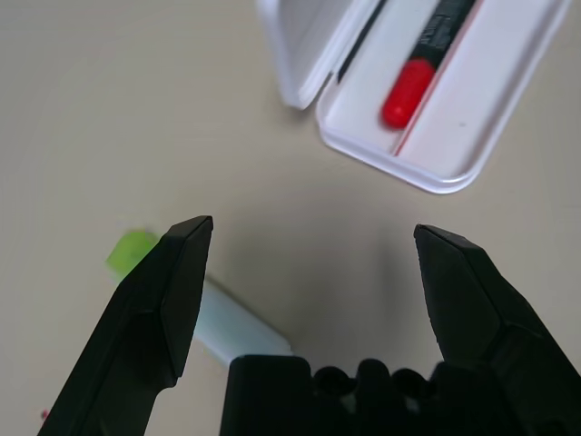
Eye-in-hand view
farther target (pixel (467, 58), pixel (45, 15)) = pixel (45, 15)
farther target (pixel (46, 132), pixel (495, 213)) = pixel (46, 132)
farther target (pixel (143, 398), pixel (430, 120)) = pixel (430, 120)
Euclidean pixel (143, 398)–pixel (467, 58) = 0.20 m
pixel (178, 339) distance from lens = 0.09 m
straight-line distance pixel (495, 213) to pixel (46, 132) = 0.29 m
